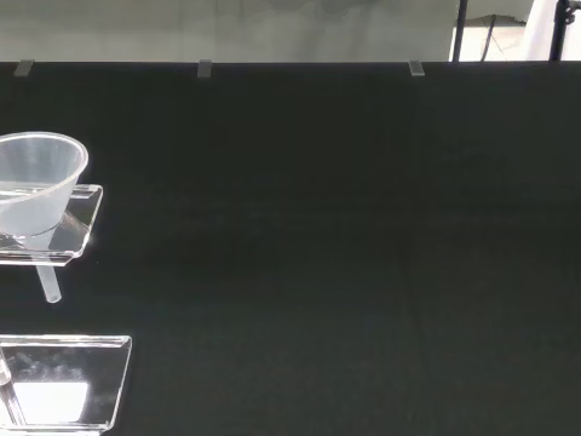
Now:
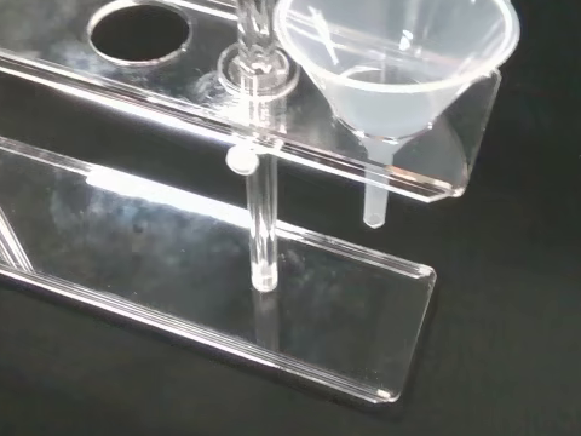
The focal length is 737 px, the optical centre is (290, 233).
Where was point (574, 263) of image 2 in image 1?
[225, 308]
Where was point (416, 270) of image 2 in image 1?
[118, 341]
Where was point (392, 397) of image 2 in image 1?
[108, 426]
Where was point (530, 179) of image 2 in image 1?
[190, 263]
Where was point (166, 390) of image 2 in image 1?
out of view
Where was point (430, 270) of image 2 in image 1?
[127, 338]
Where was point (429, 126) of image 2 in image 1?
[60, 221]
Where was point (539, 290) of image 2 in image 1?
[204, 330]
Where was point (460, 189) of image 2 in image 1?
[78, 251]
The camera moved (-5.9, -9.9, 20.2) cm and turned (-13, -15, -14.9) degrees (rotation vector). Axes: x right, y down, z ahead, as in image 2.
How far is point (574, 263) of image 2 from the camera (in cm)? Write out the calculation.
In image 1: (225, 308)
Lens distortion: small
Without the rotation = (225, 308) rotated by (13, 15, 14.9) degrees = (423, 147)
Shift in x = 423 − 574 = -151 px
Pixels from centre = 423 − 290 = 133 px
Depth = (focal length × move right − pixels from centre × move ahead) / shift = (737 × (-5.9) − 133 × 20.2) / (-151) = (-4348.3 − 2686.6) / (-151) = -7034.9 / (-151) = 46.6 cm
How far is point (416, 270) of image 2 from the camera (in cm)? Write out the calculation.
In image 1: (118, 341)
Lens distortion: small
Without the rotation = (118, 341) rotated by (13, 15, 14.9) degrees = (313, 151)
Shift in y = 151 − 270 = -119 px
Pixels from centre = 151 − 233 = -82 px
Depth = (focal length × move down − pixels from centre × move ahead) / shift = (737 × (-9.9) − (-82) × 20.2) / (-119) = (-7296.3 − (-1656.4)) / (-119) = -5639.9 / (-119) = 47.4 cm
